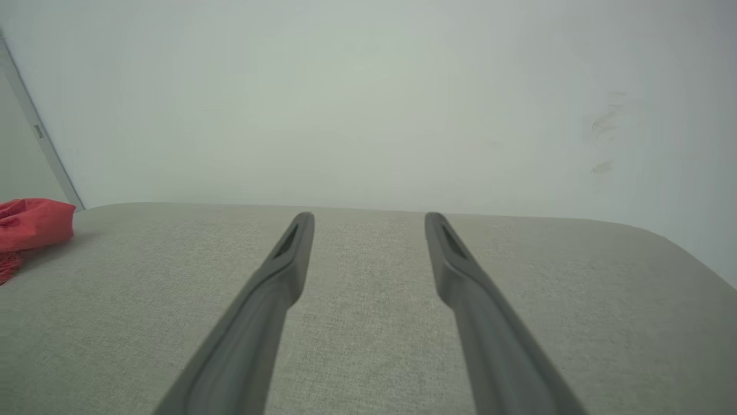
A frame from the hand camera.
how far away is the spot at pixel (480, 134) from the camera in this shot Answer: 57.2 centimeters
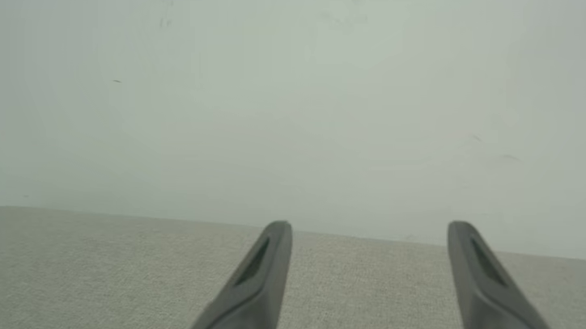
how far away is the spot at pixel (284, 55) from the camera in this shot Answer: 63.7 centimeters
